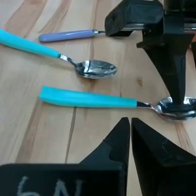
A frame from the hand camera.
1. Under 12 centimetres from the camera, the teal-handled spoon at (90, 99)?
No.
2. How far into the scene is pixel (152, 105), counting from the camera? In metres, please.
Approx. 0.213 metres.
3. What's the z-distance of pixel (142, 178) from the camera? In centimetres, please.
Approx. 8.0 centimetres.
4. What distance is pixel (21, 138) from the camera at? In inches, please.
Approx. 7.2 inches.
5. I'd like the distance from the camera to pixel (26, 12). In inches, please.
Approx. 13.0 inches.
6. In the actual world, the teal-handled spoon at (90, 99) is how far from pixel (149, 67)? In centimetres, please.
Approx. 12.0 centimetres.
